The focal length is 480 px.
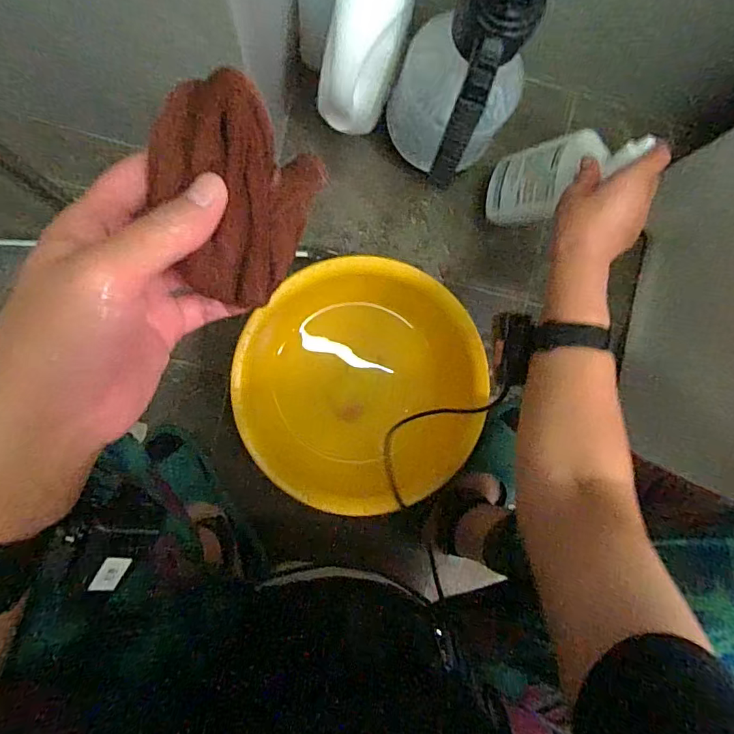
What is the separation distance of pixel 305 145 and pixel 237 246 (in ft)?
1.629

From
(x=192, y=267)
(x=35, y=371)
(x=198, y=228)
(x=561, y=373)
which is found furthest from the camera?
(x=561, y=373)

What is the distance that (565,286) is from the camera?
0.427 m

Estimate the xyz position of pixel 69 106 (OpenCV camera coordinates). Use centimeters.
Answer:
(-26.5, -23.2, 43.1)

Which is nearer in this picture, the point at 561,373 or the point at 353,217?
the point at 561,373

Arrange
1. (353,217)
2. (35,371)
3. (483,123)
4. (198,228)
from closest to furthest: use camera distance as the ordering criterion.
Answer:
(35,371)
(198,228)
(483,123)
(353,217)

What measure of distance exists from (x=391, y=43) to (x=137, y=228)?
44.8 cm

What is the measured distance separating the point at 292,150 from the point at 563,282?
0.414m

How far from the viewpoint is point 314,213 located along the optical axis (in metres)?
0.674

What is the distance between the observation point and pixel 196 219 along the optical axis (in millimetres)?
194

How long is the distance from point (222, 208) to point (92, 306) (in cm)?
6.5

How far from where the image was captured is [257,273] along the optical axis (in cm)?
23.0

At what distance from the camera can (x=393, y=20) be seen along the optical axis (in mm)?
476

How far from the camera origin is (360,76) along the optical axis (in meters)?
0.507

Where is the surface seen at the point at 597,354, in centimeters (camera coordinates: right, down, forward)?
(19.1, -1.0, 40.0)

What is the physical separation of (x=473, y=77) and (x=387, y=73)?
166mm

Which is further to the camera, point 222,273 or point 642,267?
point 642,267

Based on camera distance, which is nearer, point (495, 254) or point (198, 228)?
point (198, 228)

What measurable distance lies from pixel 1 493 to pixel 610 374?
0.405 meters

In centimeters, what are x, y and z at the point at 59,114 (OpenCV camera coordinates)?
(-27.2, -22.2, 42.6)

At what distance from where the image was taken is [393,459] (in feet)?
1.981

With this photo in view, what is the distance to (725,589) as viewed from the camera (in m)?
0.323

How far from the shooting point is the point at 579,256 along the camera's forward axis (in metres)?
0.431
